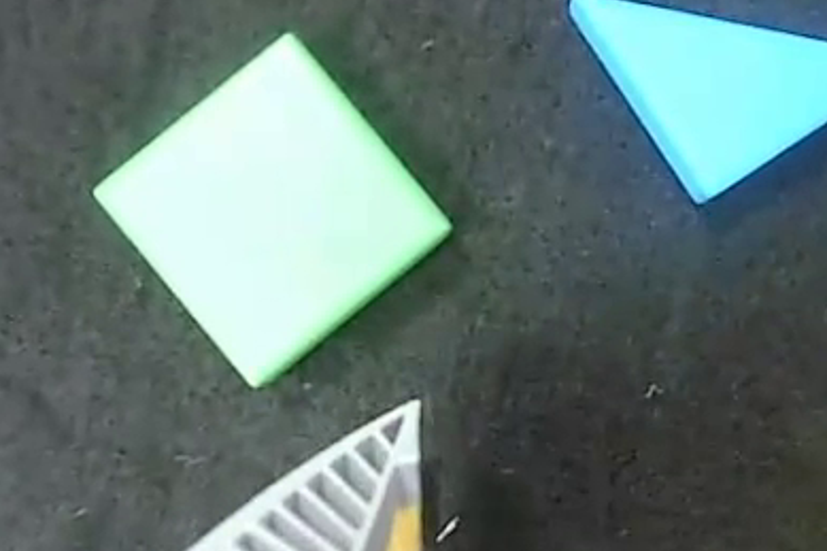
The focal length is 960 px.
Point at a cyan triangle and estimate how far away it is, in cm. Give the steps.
Pixel: (728, 105)
Edges: (704, 202), (741, 21)
Span in pixels = √((741 - 704)² + (202 - 21)²) = 185 px
Actual span ≈ 2.6 cm
Distance from the camera = focal length × actual span / span in pixels = 960 × 2.6 / 185 = 13.5 cm
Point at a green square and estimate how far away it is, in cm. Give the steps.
Pixel: (273, 205)
Edges: (190, 110), (356, 312)
Span in pixels = √((356 - 190)² + (312 - 110)²) = 261 px
Actual span ≈ 3.6 cm
Distance from the camera = focal length × actual span / span in pixels = 960 × 3.6 / 261 = 13.2 cm
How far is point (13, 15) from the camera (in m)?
0.142
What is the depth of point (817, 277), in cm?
14.2
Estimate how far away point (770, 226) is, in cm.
14.2
